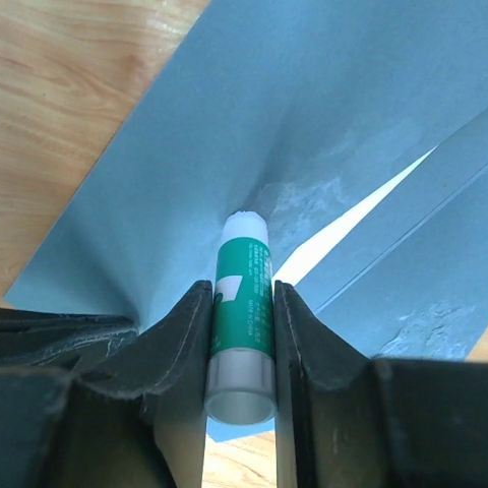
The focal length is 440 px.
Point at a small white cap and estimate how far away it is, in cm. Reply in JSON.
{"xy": [240, 381], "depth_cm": 10.7}
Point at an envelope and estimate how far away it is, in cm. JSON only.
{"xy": [309, 92], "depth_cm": 14.9}
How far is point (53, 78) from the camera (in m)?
0.154
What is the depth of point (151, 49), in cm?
14.7
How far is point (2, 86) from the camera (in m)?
0.156
